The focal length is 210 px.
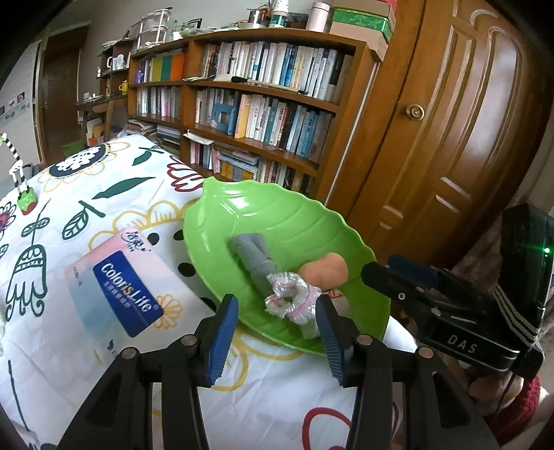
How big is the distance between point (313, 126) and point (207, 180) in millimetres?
642

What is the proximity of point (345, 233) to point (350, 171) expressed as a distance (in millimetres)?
740

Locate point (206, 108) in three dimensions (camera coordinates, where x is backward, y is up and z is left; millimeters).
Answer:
(-883, 687, 367)

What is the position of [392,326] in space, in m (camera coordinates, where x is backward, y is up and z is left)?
(-0.212, -0.096, -0.133)

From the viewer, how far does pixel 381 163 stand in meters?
0.772

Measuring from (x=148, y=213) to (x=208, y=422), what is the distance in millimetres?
246

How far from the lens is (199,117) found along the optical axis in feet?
3.053

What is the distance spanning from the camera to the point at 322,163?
69.4 cm

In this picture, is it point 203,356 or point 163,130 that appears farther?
point 163,130

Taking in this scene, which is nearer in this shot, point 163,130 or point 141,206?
point 141,206

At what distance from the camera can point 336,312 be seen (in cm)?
10.0

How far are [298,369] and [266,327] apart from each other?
0.156 feet

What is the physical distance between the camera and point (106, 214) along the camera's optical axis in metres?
0.219

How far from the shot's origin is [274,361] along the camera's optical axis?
16.3 centimetres

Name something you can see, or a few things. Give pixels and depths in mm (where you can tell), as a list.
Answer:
- bookcase (263,114): 775 mm
- green leaf-shaped plate (298,222): 269 mm
- ColorisLife tissue pack (118,294): 116 mm
- wooden door (450,138)
- patterned bedspread (87,194)

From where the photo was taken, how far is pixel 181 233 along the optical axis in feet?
0.769

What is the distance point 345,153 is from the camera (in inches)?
33.07

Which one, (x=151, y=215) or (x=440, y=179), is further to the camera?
(x=440, y=179)
